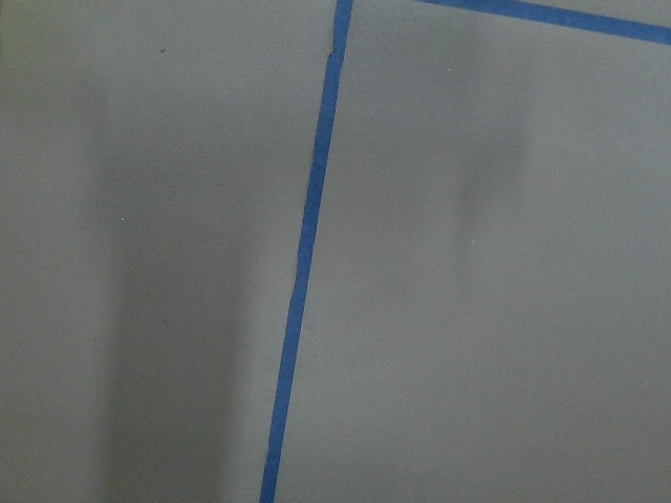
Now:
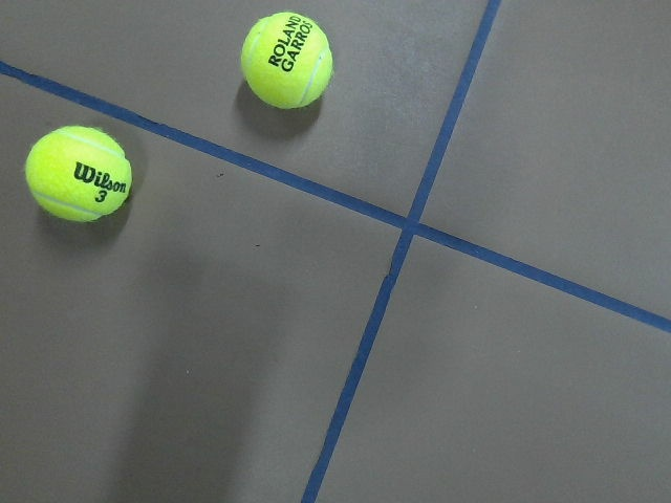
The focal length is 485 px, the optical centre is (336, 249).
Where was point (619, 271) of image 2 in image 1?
out of view
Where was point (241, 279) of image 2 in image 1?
[155, 97]
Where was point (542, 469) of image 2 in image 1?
[559, 249]
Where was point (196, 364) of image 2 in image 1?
[130, 209]
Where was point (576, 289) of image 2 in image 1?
[577, 19]
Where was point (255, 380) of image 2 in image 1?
[202, 214]
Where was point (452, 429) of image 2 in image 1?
[444, 223]
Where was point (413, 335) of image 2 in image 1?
[378, 122]
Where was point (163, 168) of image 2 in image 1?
out of view
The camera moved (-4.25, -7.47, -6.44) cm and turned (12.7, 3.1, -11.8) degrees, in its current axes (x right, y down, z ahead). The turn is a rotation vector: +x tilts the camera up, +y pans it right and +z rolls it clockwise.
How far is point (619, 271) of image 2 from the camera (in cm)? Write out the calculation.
Same point in image 1: out of view, so can't triangulate
Depth by eye ≈ 40.0 cm
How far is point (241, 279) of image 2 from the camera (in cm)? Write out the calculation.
Same point in image 1: (155, 97)
Lens distortion: small
Corrected for the turn = (155, 97) rotated by (-12.7, -3.1, 11.8) degrees = (158, 172)
Shift in y = 172 − 279 = -107 px
Pixels from centre = 172 − 249 = -77 px
Depth = (focal length × move down − pixels from centre × move ahead) ÷ shift = (485 × (-7.47) − (-77) × (-6.44)) ÷ (-107) = (-3622.95 − 495.88) ÷ (-107) = -4118.83 ÷ (-107) = 38.5 cm
